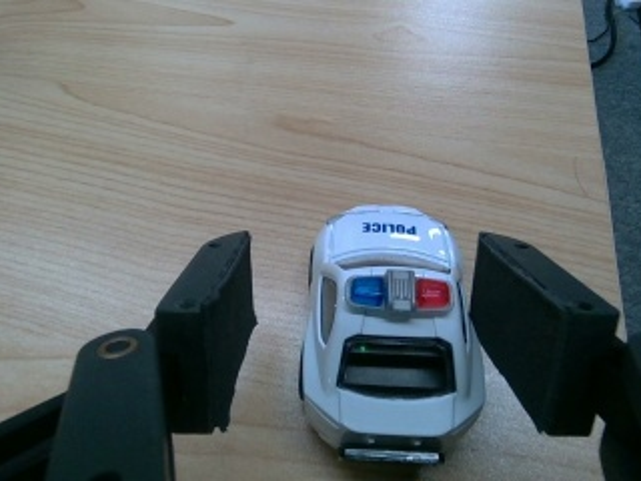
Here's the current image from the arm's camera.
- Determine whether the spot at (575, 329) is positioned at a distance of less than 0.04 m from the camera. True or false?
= False
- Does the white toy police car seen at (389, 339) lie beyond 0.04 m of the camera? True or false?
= True
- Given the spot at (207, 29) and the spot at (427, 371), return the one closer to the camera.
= spot at (427, 371)
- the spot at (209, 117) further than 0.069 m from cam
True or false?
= True
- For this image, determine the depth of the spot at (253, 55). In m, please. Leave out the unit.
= 0.184
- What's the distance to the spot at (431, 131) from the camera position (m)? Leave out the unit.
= 0.161
